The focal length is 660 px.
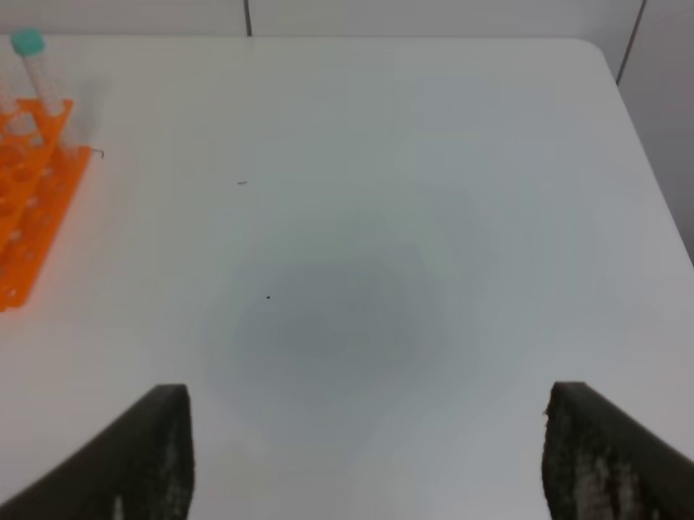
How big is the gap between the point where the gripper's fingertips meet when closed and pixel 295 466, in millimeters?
285

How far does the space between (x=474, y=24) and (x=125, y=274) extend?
0.46m

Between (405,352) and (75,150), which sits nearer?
(405,352)

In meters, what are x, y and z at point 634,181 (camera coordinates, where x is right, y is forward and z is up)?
(0.244, 0.568, 0.068)

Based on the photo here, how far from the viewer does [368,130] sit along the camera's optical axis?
0.61 metres

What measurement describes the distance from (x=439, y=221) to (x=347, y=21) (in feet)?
0.95

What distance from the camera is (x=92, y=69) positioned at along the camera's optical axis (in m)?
0.66

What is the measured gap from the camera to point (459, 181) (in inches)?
22.09

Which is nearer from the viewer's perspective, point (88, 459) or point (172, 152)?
point (88, 459)

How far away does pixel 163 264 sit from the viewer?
49.0 cm

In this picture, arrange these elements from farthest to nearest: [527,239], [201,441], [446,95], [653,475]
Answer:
[446,95], [527,239], [201,441], [653,475]

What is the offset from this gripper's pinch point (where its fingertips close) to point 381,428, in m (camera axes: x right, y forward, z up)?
(0.017, 0.285, -0.073)

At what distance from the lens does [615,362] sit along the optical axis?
0.44 metres

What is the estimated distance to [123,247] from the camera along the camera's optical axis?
1.641ft

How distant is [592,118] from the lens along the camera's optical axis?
62.7cm

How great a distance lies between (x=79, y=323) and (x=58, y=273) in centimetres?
5.2

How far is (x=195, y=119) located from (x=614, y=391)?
0.42 meters

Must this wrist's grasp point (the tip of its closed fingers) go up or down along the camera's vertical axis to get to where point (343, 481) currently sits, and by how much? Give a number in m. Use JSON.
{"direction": "down", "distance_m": 0.097}

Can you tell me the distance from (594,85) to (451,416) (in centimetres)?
41.4

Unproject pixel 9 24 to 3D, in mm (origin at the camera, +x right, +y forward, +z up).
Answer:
(-354, 693, 247)

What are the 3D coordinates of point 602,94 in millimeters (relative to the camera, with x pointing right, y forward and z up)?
(249, 655, 164)

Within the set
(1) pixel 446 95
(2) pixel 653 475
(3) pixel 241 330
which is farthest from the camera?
(1) pixel 446 95

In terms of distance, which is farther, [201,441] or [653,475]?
[201,441]

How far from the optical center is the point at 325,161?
22.58 inches

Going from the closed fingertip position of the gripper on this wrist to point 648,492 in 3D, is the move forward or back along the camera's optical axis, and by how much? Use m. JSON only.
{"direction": "back", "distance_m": 0.036}

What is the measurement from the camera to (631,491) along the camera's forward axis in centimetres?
8.9

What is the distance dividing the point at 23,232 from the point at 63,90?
21.2cm
